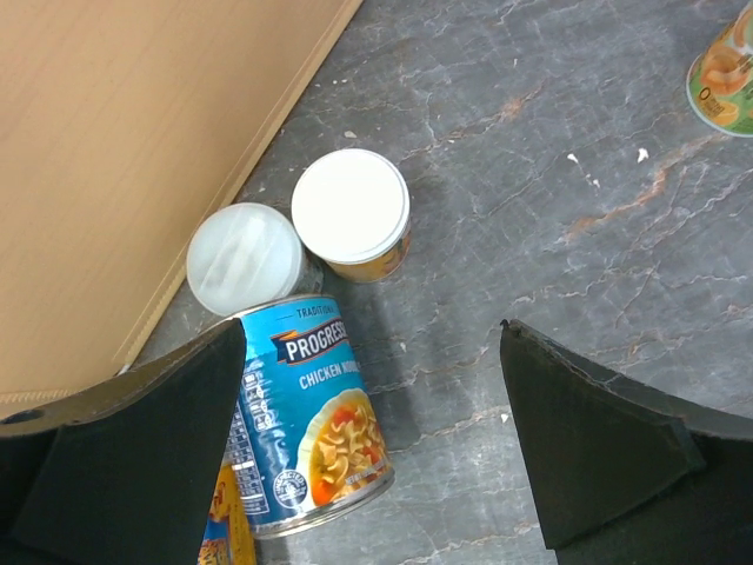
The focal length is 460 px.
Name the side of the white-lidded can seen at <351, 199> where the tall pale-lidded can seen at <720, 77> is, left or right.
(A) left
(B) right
B
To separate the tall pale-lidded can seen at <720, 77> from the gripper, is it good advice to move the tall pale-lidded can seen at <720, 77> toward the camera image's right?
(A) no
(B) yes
B
